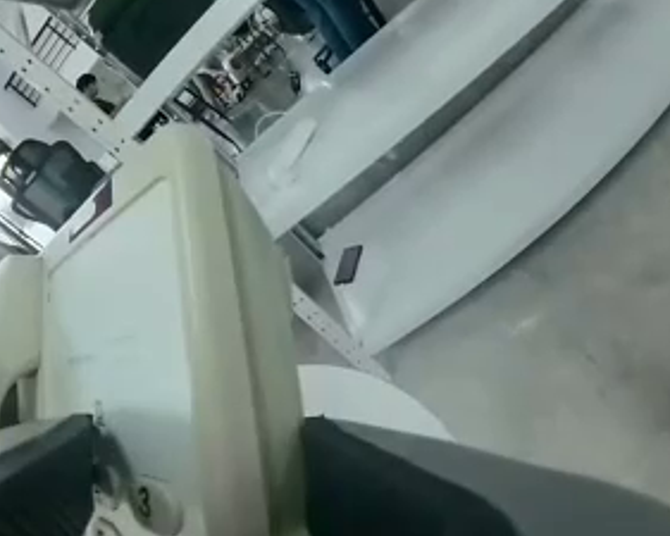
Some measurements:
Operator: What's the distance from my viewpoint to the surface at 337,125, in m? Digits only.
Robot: 0.769
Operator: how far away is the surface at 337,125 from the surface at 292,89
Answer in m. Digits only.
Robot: 2.444
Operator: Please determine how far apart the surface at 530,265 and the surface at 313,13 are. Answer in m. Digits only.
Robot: 1.252
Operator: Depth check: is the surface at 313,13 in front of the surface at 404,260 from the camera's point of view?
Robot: no
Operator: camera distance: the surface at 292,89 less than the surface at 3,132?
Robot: yes
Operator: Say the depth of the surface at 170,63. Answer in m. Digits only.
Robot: 0.482
